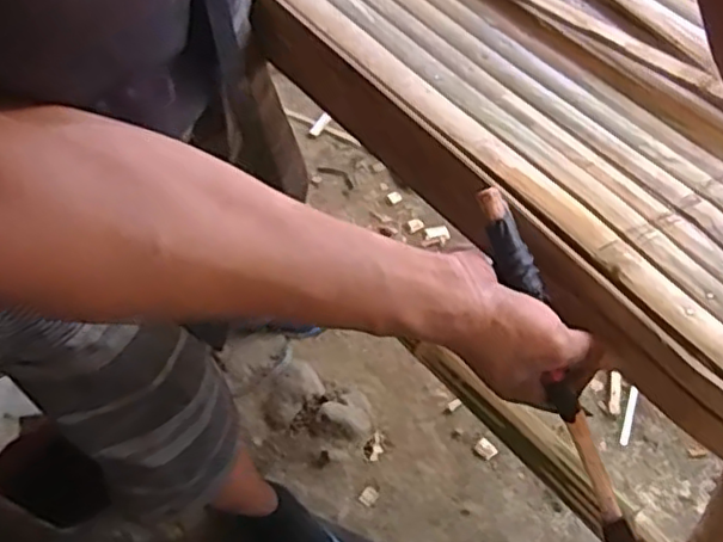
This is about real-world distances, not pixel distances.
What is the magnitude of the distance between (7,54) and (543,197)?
31.2 cm

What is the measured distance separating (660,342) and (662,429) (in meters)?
0.87

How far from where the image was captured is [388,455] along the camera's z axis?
1.22m

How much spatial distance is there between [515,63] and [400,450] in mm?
788

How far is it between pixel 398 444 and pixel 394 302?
88.4cm

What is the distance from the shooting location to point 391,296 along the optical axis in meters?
0.39

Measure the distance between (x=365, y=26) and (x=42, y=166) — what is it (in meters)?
0.36

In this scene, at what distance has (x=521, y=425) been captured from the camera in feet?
2.87

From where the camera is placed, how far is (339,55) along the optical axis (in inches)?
23.50

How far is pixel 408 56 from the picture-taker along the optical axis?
1.947ft

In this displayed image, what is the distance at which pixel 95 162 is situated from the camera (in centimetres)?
33.0

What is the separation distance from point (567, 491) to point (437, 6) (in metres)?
0.53

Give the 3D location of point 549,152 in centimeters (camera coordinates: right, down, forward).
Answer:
(13.0, -8.1, 51.7)

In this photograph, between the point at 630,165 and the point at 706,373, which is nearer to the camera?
the point at 706,373

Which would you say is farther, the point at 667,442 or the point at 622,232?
the point at 667,442

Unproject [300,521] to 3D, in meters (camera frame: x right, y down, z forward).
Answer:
(-0.082, 0.353, 1.078)

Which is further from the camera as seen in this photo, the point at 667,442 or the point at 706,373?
the point at 667,442

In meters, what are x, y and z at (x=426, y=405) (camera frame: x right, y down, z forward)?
(0.112, 0.227, 1.270)

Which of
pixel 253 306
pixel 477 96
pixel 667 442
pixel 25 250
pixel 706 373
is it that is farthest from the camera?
pixel 667 442

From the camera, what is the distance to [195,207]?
347 mm

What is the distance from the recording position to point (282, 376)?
50.01 inches

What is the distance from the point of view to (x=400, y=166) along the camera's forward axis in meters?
0.58

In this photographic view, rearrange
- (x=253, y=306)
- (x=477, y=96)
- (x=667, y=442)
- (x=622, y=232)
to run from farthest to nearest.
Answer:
(x=667, y=442)
(x=477, y=96)
(x=622, y=232)
(x=253, y=306)
